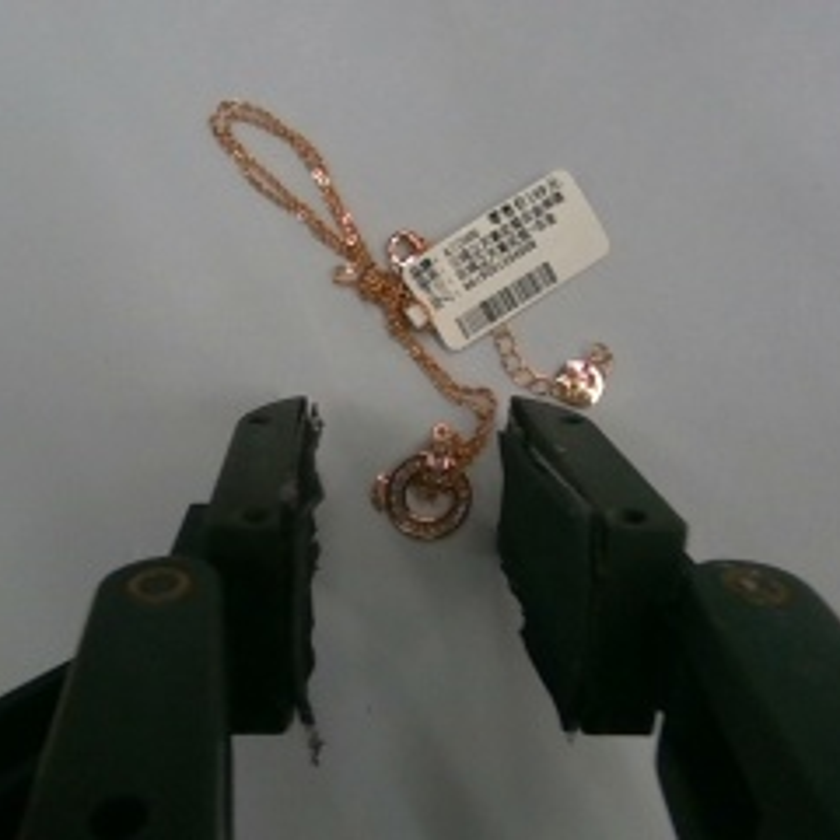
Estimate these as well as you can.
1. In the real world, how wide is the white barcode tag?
0.6 inches
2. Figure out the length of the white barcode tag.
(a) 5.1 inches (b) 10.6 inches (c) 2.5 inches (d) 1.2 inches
d
